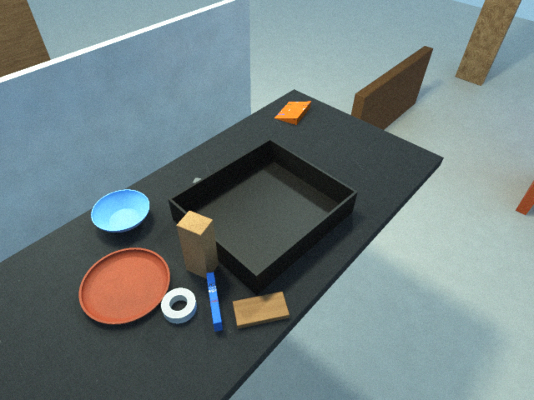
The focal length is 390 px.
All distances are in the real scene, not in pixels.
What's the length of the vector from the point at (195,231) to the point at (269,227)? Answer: 222 mm
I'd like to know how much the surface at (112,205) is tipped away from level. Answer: 45°
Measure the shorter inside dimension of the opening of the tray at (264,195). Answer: 256 mm
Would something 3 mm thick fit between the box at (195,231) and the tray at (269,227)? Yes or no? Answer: yes
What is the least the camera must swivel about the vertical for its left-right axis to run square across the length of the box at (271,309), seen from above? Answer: 76°
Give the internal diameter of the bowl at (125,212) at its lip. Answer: 117 mm
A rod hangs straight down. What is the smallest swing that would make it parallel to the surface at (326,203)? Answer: 90°
